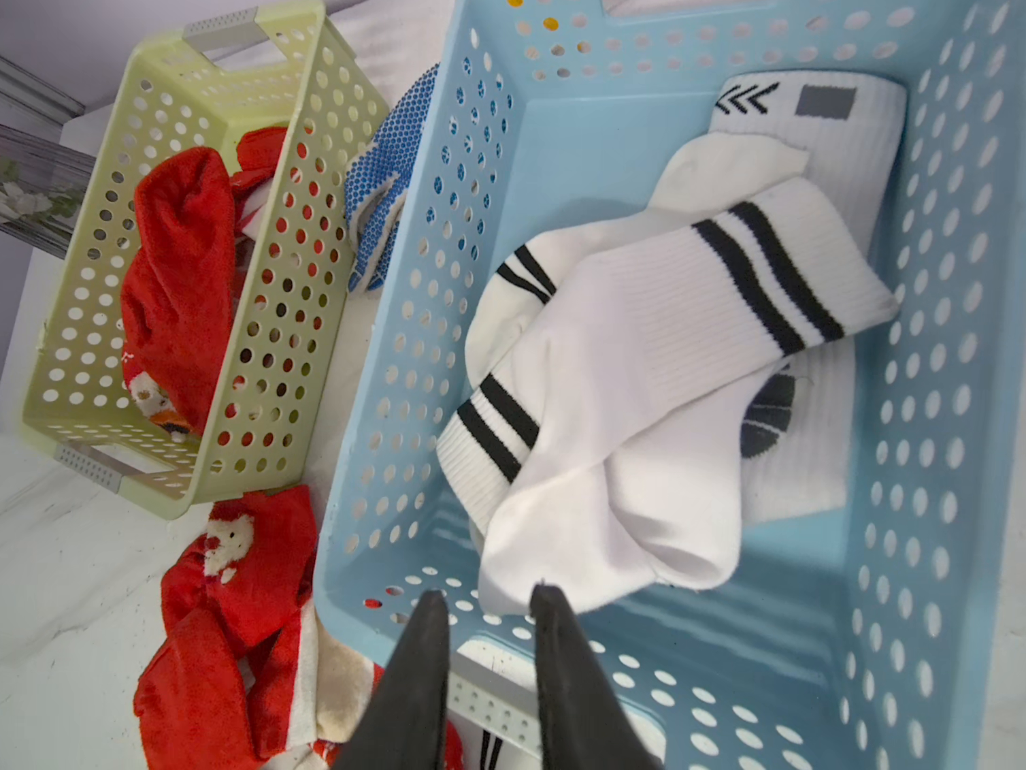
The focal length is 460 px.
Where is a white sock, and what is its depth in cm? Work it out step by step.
Location: (673, 314)
Edges: (481, 572), (822, 194)
Span in pixels = sqrt((822 - 481)**2 + (572 - 194)**2) = 509 px
Real span ~ 21.2 cm
Depth = focal length * real span / span in pixels = 460 * 21.2 / 509 = 19.2 cm
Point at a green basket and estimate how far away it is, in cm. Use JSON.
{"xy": [183, 104], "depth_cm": 39.1}
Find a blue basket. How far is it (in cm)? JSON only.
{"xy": [822, 663], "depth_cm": 18.8}
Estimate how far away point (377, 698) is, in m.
0.066
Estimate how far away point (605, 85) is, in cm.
26.3
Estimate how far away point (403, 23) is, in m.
0.361
